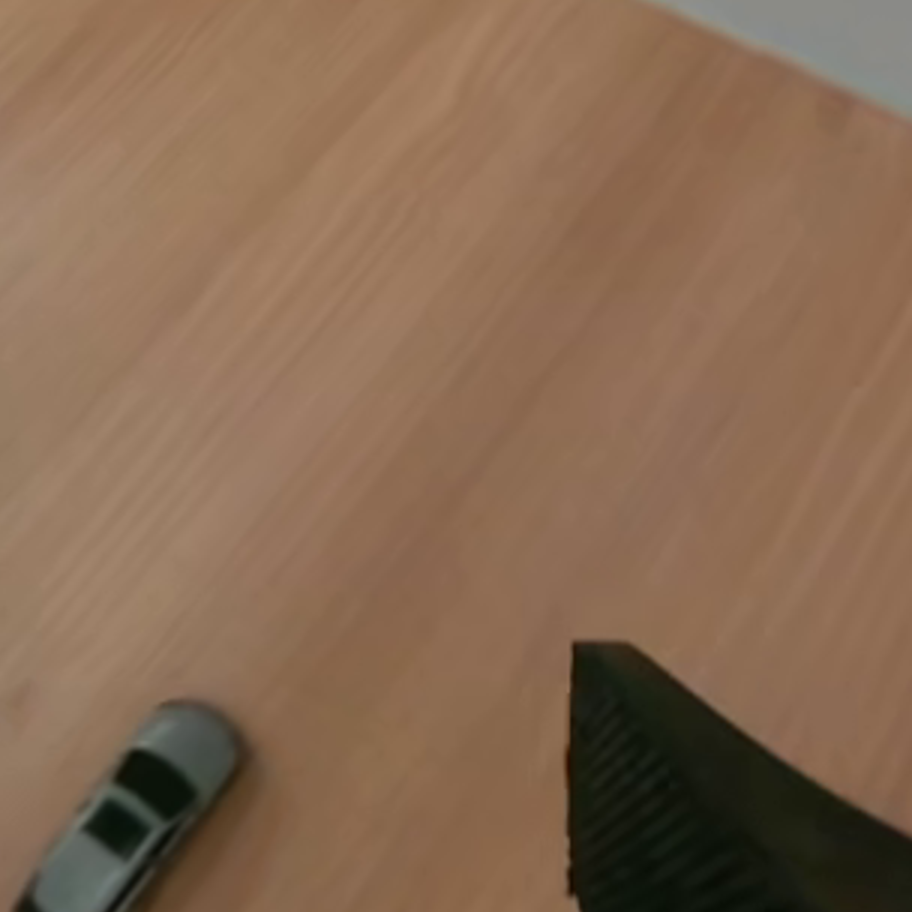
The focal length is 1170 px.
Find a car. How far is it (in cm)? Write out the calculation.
Pixel: (175, 769)
Opposite edges: (88, 800), (169, 858)
Apparent size = √((169 − 88)² + (858 − 800)²) = 100 px
True size ≈ 2.4 cm
Depth = focal length × true size / apparent size = 1170 × 2.4 / 100 = 28.1 cm
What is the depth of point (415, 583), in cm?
33.0
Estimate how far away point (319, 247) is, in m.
0.387
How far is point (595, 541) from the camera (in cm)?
33.5
